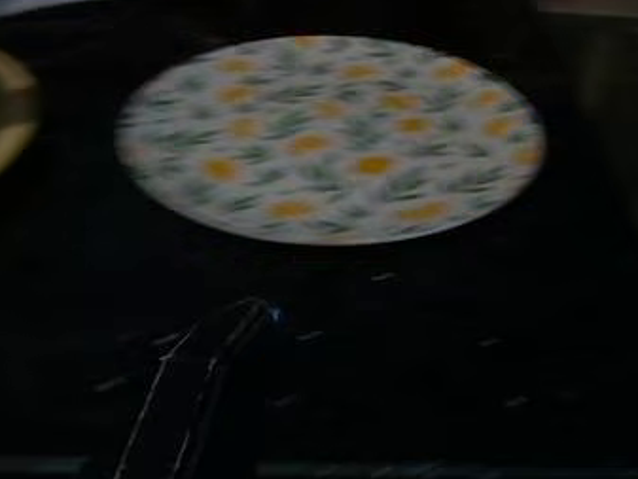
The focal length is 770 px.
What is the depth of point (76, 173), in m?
0.324
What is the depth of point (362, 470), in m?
0.217
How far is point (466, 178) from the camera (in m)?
0.338
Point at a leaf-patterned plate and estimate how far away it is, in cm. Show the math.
Position in the image: (296, 137)
Edge pixels: (118, 140), (544, 140)
Size in the image = 544 - 118 = 426 px
Actual size ≈ 19.5 cm
Depth = focal length × actual size / size in the image = 770 × 19.5 / 426 = 35.2 cm
